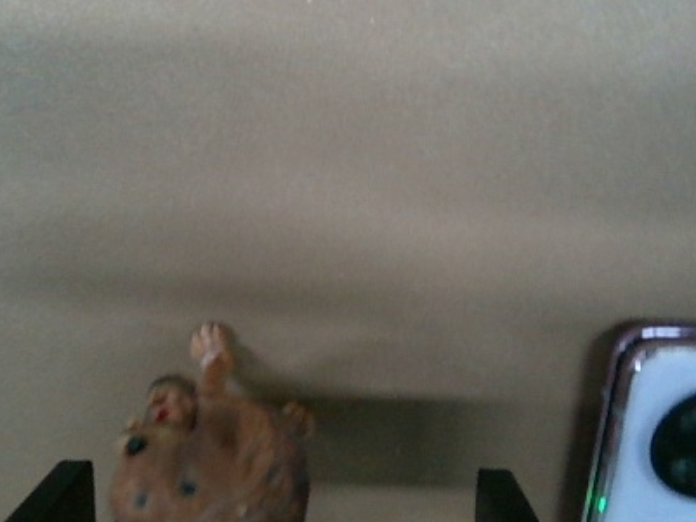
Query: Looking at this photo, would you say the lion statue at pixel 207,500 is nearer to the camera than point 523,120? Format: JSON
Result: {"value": true}
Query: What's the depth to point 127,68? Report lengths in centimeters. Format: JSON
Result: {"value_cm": 14.1}
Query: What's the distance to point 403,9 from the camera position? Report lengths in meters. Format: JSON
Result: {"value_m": 0.136}
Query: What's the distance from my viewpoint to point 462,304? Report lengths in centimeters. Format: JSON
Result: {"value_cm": 15.7}
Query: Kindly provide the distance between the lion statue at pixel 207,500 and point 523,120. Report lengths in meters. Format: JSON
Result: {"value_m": 0.098}
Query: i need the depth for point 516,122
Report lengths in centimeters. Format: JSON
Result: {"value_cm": 14.3}
